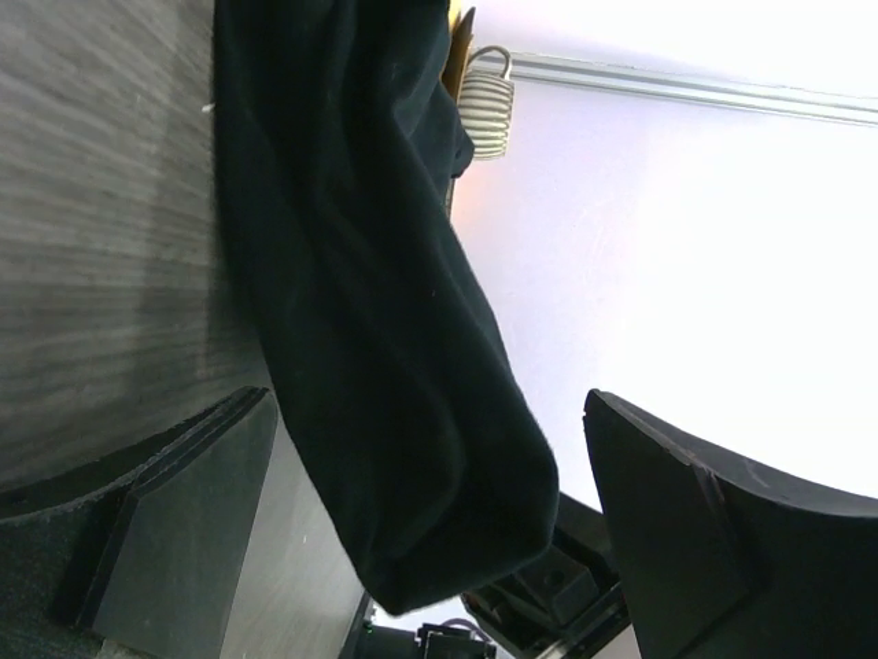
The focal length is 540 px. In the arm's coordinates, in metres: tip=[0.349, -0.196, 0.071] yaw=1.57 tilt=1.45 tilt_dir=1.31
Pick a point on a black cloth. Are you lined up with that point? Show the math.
Black cloth: pixel (343, 143)
Going straight down, the gripper lands at: (391, 393)
Gap right in the picture ≈ 0.057 m (as if seen from straight overhead; perspective puts the point's pixel left of the landing spot)
Gap up in the picture ≈ 0.033 m
Picture right, in the arm's axes = (cos(yaw), sin(yaw)) = (cos(1.57), sin(1.57)) = (0.001, 1.000)
Picture up, in the arm's axes = (-sin(yaw), cos(yaw)) = (-1.000, 0.001)
Move = gap right * picture right + gap up * picture up = 0.057 * (0.001, 1.000) + 0.033 * (-1.000, 0.001) = (-0.033, 0.057) m
New position = tip + move = (0.349, -0.196) + (-0.033, 0.057) = (0.316, -0.139) m
Distance to move = sqrt((-0.033)^2 + 0.057^2) = 0.066 m
Lined up (within 0.02 m)? 0.066 >= 0.02, so no
